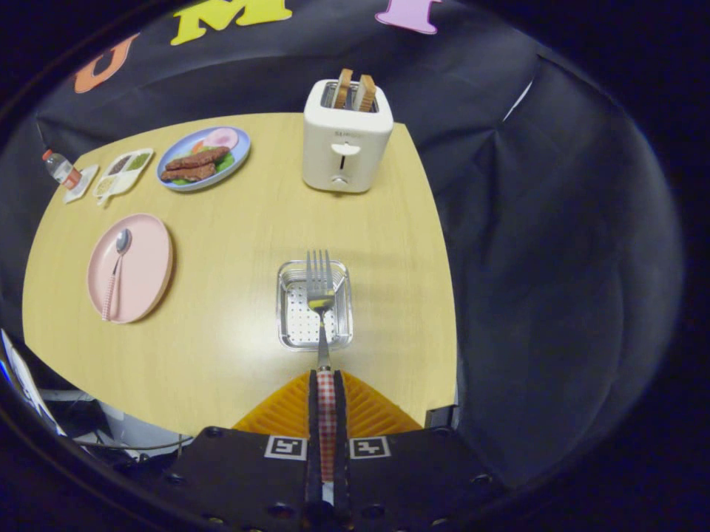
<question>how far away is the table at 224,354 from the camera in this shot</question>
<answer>28.2 cm.</answer>
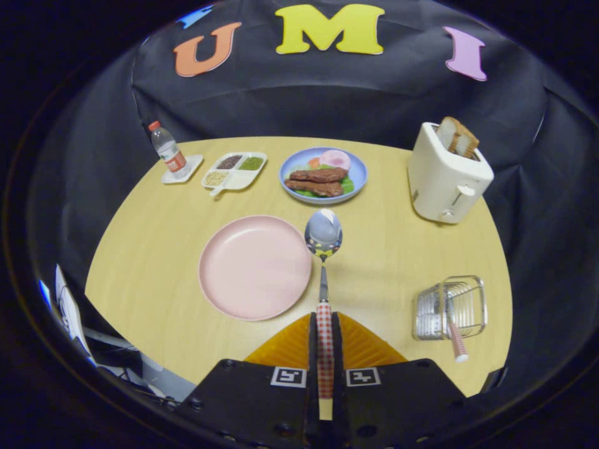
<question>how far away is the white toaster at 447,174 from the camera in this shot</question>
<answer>27.4 cm.</answer>
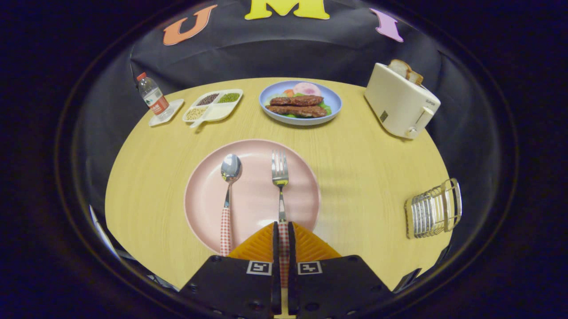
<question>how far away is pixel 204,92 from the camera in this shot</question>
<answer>41.0 cm.</answer>
